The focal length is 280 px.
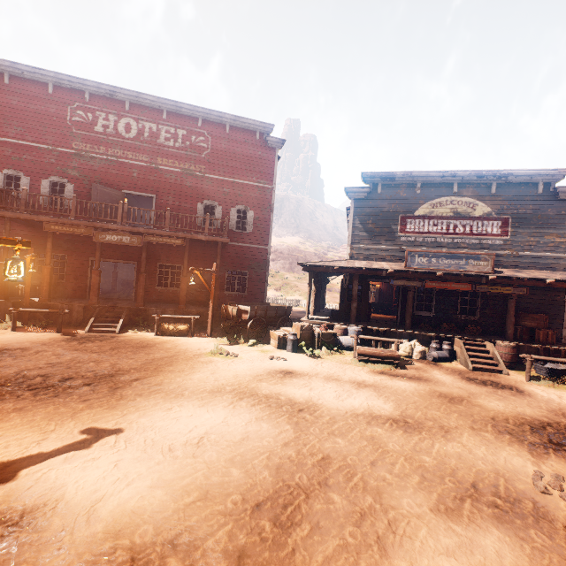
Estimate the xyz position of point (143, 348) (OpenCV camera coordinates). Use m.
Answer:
(-5.02, 2.34, 10.20)

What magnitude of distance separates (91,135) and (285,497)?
1955 centimetres

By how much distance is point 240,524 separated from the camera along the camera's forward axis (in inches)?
123

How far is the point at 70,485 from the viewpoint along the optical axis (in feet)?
11.4

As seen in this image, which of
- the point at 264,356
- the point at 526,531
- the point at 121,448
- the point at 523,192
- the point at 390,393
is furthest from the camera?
the point at 523,192

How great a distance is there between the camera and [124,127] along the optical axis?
53.2 ft

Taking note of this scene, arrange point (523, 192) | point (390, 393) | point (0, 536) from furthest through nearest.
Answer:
point (523, 192)
point (390, 393)
point (0, 536)

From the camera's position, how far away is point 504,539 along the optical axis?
10.5 ft

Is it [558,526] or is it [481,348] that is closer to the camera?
[558,526]

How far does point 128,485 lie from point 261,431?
2208mm

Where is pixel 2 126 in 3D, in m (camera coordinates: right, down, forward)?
(-14.54, -8.08, 14.66)

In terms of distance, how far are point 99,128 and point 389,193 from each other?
53.9 feet

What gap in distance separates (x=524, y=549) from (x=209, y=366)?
7.40m

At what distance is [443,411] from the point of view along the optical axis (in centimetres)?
664

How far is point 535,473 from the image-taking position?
4414mm

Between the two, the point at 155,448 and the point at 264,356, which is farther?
the point at 264,356

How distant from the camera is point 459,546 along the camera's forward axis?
306 centimetres

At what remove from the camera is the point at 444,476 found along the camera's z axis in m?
4.25

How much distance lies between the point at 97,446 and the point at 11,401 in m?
2.69

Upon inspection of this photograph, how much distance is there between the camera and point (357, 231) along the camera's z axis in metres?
15.3

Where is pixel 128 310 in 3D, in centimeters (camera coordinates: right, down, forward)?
(-740, 134, 1357)

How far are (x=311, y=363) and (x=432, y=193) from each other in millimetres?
10953

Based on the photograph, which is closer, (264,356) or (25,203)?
(264,356)
